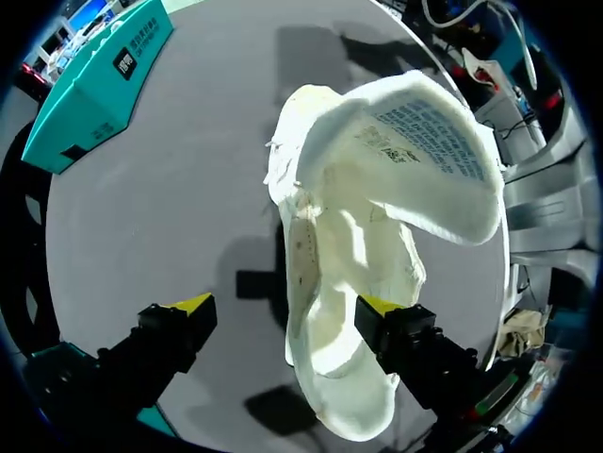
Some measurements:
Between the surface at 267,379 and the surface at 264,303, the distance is 10 centimeters.
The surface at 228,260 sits 19 centimeters from the camera.
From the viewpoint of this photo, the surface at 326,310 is 17 centimeters away.
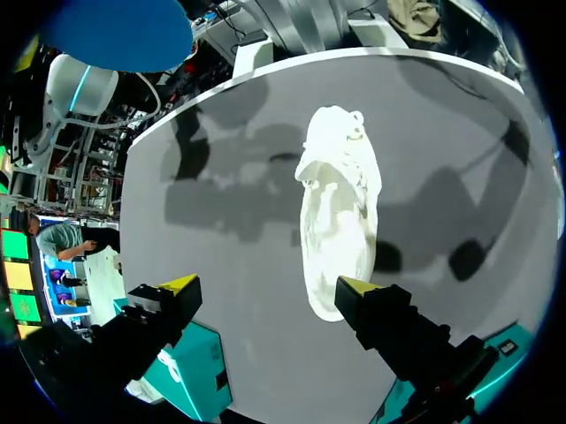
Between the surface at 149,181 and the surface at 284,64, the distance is 54 centimeters.
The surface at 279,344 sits 29 centimeters from the camera.
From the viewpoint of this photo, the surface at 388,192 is 25 centimeters away.
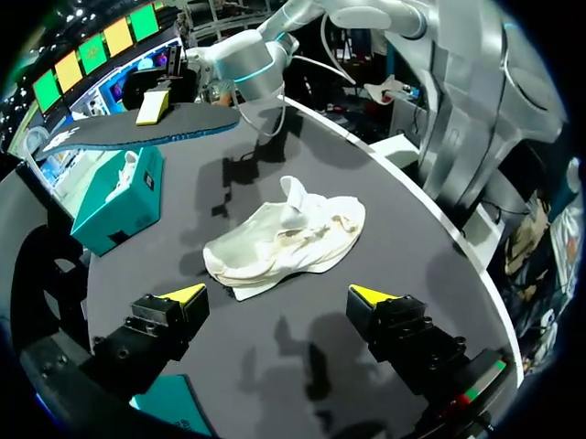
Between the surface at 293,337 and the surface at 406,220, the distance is 33 centimeters.
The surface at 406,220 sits 37 centimeters from the camera.
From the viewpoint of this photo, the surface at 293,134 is 60 centimeters away.
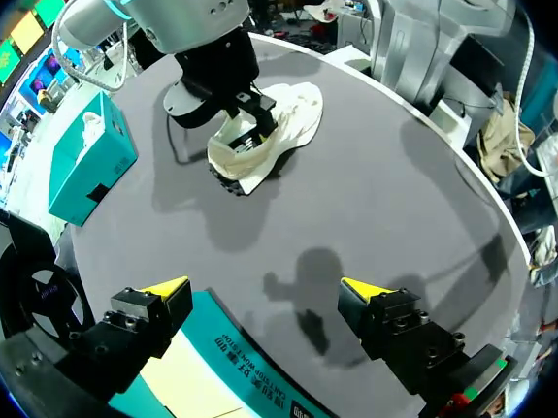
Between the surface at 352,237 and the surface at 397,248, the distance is 9 centimeters.
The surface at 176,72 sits 59 centimeters from the camera.
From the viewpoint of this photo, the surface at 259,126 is 28 centimeters away.
